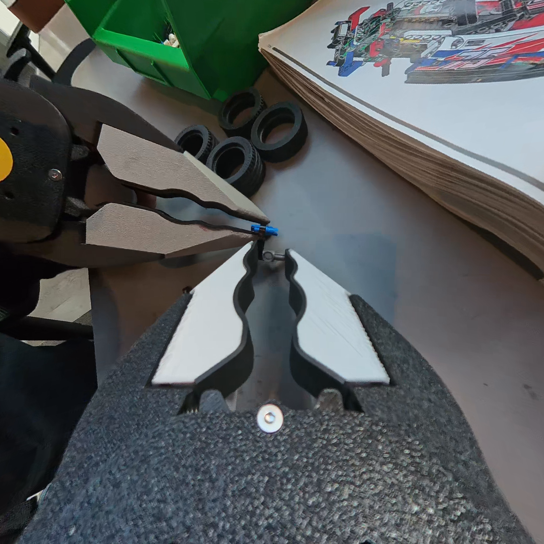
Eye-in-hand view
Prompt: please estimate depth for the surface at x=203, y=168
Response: Estimated at 13.4 cm.

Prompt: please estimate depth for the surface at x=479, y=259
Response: Estimated at 11.6 cm.

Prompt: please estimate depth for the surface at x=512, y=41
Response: Estimated at 10.8 cm.

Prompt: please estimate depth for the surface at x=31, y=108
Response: Estimated at 10.8 cm.

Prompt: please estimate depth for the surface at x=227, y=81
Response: Estimated at 19.0 cm.

